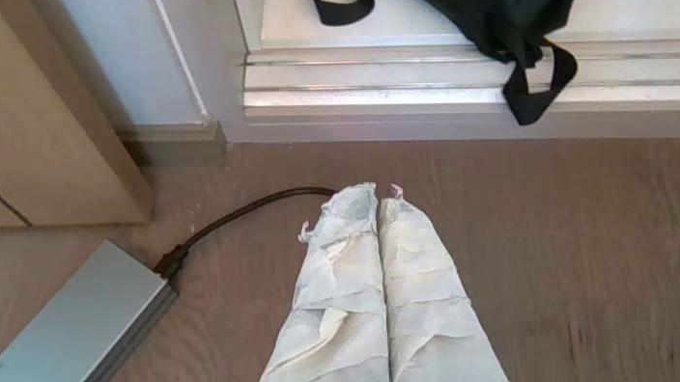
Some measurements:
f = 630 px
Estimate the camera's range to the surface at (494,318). 0.746 meters
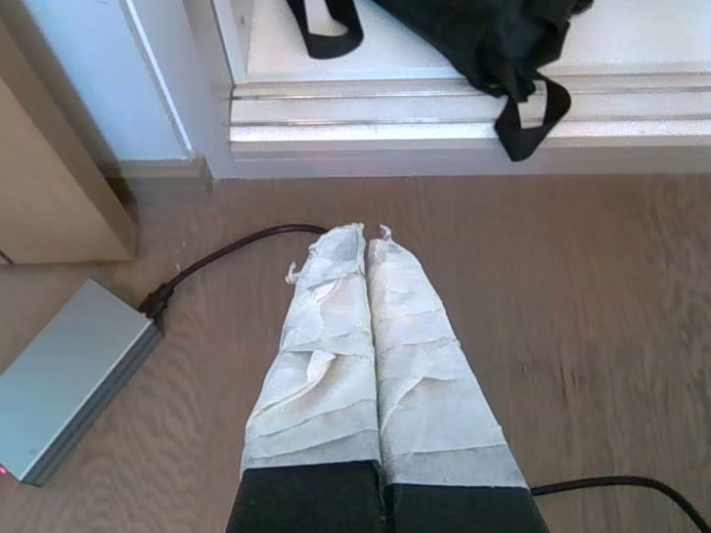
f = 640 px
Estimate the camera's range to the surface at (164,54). 0.632 meters
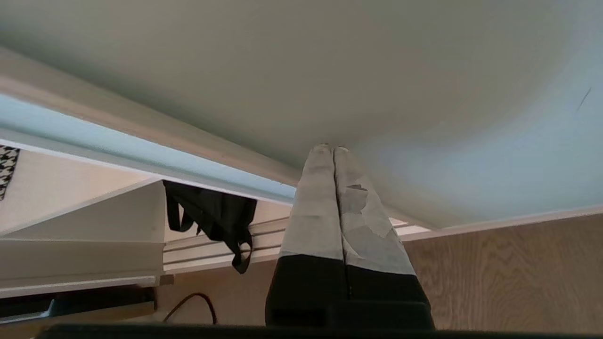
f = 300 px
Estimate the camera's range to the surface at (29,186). 0.613 meters
